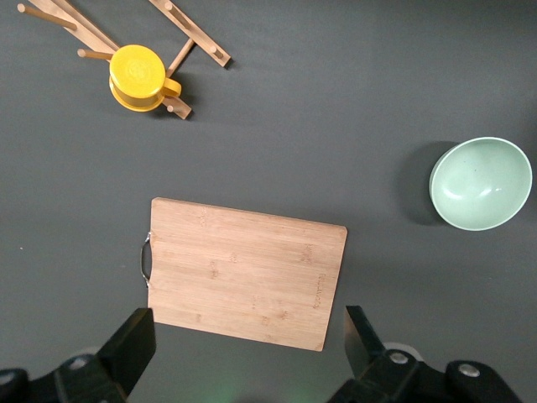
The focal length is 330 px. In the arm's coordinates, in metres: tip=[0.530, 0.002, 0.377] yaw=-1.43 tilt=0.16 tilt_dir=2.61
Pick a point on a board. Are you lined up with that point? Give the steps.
Board: pixel (244, 272)
Where the gripper would land: (288, 192)
Gap right in the picture: about -0.077 m
Gap up in the picture: about -0.139 m
Picture right, in the arm's axes = (cos(yaw), sin(yaw)) = (cos(-1.43), sin(-1.43)) = (0.140, -0.990)
Picture up, in the arm's axes = (-sin(yaw), cos(yaw)) = (0.990, 0.140)
Move = gap right * picture right + gap up * picture up = -0.077 * (0.140, -0.990) + (-0.139) * (0.990, 0.140) = (-0.148, 0.057) m
New position = tip + move = (0.530, 0.002) + (-0.148, 0.057) = (0.382, 0.059) m
Length of the move = sqrt((-0.148)^2 + 0.057^2) = 0.159 m
Lined up (within 0.02 m)? 0.159 >= 0.02, so no
